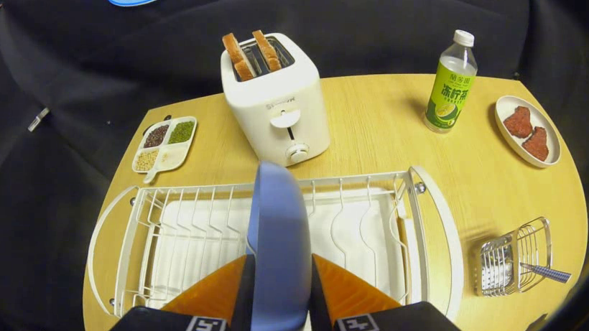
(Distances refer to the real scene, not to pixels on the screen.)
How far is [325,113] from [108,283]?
1.668ft

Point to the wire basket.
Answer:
[516, 255]

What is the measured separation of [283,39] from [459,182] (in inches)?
15.38

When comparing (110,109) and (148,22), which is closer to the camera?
(148,22)

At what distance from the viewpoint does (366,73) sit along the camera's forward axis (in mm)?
554

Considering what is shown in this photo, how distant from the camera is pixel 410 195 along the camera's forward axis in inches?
9.85

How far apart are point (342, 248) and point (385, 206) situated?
88 millimetres

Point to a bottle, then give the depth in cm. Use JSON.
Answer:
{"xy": [451, 83], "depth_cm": 27.4}

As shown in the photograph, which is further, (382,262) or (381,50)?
(381,50)

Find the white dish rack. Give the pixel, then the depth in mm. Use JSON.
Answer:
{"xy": [434, 220], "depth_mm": 283}

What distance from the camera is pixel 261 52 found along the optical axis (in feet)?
0.941

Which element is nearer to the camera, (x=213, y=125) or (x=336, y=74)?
(x=213, y=125)

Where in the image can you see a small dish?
(527,130)

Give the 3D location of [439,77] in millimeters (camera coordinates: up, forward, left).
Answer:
(154, 290, -228)

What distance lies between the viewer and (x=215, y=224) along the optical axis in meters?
0.326

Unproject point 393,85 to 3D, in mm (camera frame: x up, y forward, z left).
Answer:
(208, 477, -230)

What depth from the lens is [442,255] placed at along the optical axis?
0.248 metres

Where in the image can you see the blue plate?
(279,241)

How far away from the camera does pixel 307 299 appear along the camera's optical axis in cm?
9.7

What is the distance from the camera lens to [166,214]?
34.7cm

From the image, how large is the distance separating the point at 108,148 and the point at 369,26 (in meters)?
0.968

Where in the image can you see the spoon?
(544, 271)

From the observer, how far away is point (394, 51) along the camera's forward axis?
49.2cm
